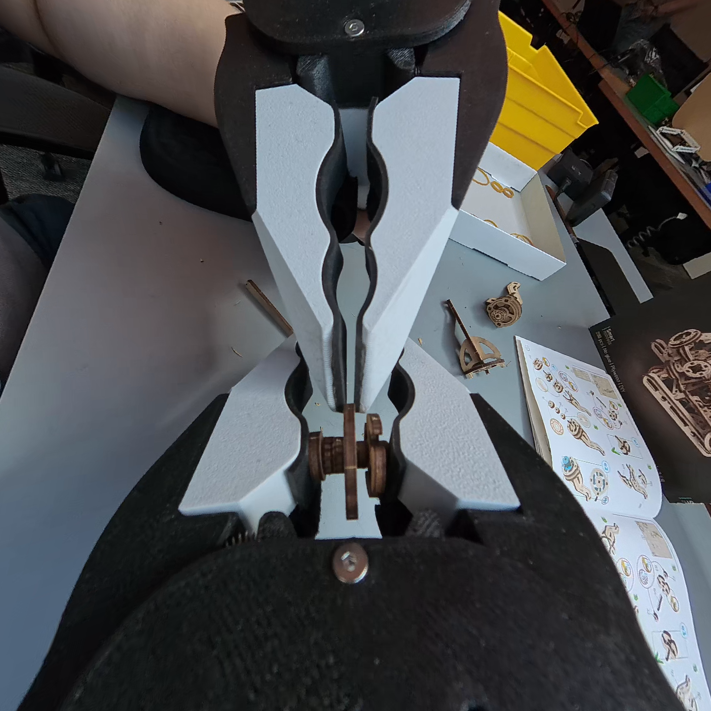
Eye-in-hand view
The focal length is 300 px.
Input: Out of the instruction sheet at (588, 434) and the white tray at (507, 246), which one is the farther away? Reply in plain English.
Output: Measured from the camera, the farther of the instruction sheet at (588, 434) and the white tray at (507, 246) is the white tray.
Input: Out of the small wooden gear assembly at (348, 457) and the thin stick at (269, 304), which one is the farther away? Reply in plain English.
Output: Measured from the camera, the farther of the small wooden gear assembly at (348, 457) and the thin stick at (269, 304) is the thin stick.
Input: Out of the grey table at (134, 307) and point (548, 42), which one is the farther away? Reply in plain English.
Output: Measured from the camera, the farther of the grey table at (134, 307) and point (548, 42) is point (548, 42).
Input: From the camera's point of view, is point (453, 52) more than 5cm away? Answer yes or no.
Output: Yes.
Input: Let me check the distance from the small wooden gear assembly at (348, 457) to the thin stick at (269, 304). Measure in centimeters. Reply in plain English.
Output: The 3D distance between the small wooden gear assembly at (348, 457) and the thin stick at (269, 304) comes to 15.0cm.
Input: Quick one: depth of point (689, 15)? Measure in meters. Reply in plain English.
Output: The distance between the lens and point (689, 15) is 3.302m.
